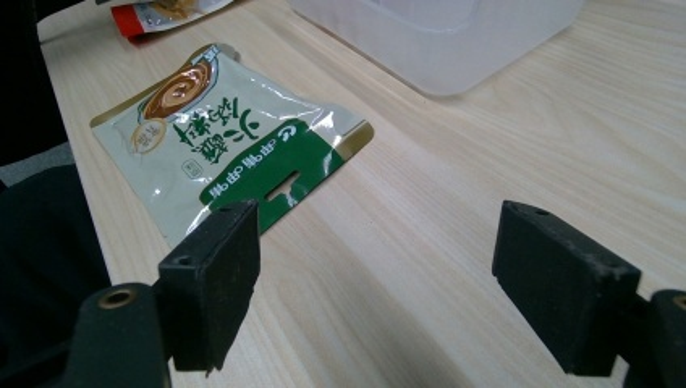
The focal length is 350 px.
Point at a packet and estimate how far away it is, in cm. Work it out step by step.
Location: (215, 138)
Endpoints: (141, 200), (295, 95)
Size in pixels = sqrt((295 - 141)**2 + (200 - 95)**2) = 186 px
True size ~ 11.3 cm
Depth = focal length * true size / size in pixels = 350 * 11.3 / 186 = 21.3 cm
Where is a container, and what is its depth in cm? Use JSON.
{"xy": [442, 42], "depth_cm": 17.9}
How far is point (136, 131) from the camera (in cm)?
24.0
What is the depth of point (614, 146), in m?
0.18
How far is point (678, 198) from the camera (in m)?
0.16
